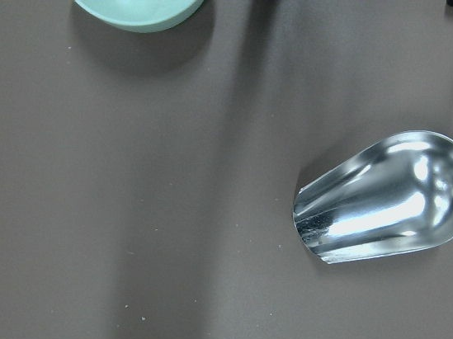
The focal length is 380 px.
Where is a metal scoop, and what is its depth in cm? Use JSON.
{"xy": [404, 195], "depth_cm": 32.2}
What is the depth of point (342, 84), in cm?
34.8
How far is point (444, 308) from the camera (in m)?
0.346
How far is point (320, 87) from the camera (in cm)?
34.9
